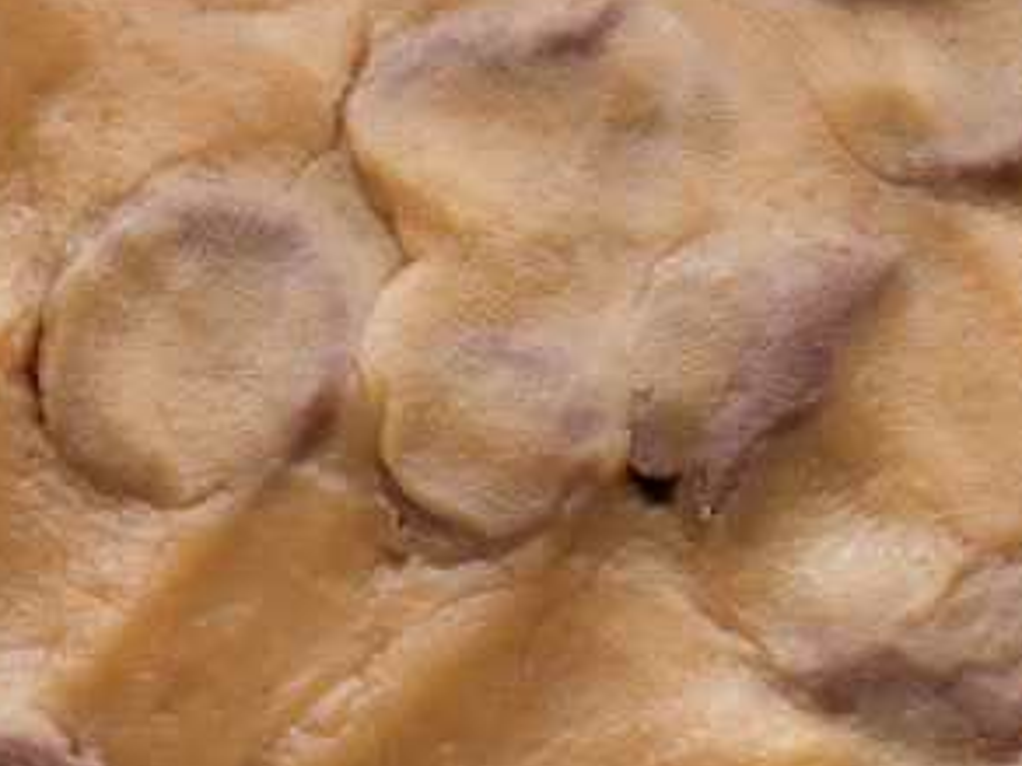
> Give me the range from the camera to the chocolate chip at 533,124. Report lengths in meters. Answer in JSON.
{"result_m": 0.338}
